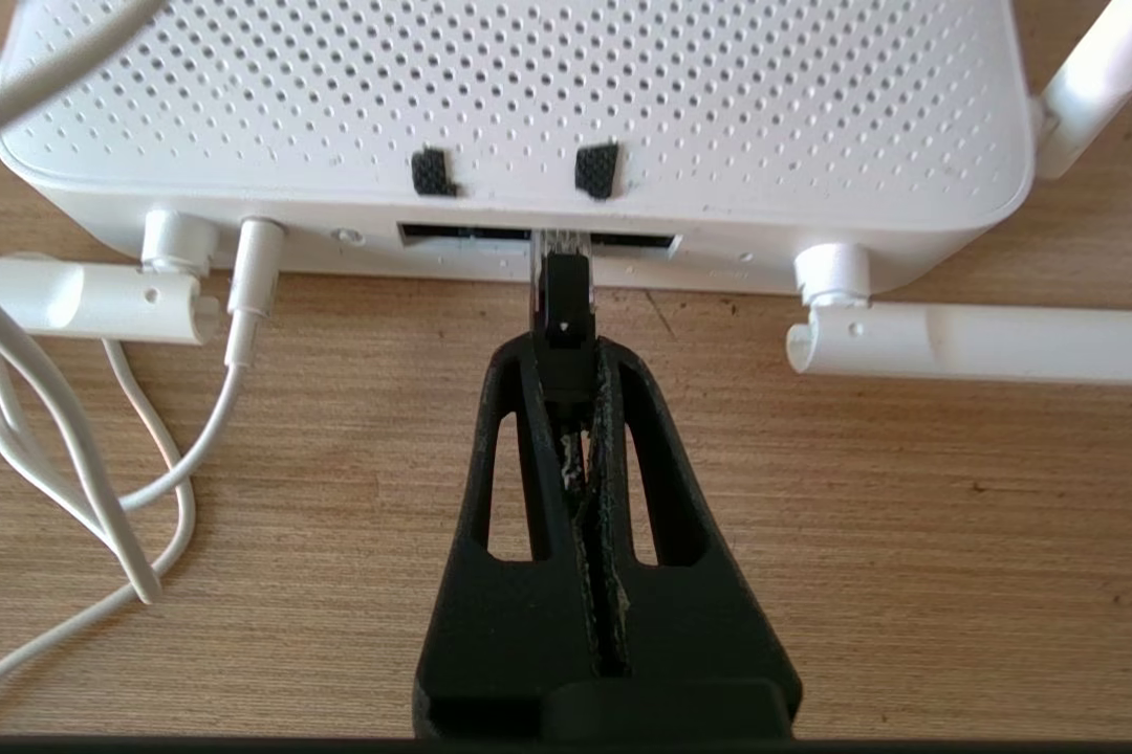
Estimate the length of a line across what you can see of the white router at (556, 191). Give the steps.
Physical size ≈ 20.8 cm
Edges: (39, 191), (1028, 191)
Apparent size = 1028 - 39 = 989 px
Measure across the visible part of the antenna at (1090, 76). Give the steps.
Physical size ≈ 1.5 cm
Edges: (1067, 59), (1125, 103)
Apparent size = √((1125 - 1067)² + (103 - 59)²) = 73 px
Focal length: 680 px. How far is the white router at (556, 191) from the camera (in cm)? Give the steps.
Distance from the camera = focal length · physical size / apparent size = 680 · 20.8 / 989 = 14.3 cm
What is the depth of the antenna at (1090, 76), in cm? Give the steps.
Distance from the camera = focal length · physical size / apparent size = 680 · 1.5 / 73 = 14.0 cm
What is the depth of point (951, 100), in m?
0.142
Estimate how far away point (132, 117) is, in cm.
14.1
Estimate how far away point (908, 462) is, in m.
0.162
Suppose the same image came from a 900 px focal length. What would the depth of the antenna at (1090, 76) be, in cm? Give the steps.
Distance from the camera = focal length · physical size / apparent size = 900 · 1.5 / 73 = 18.5 cm
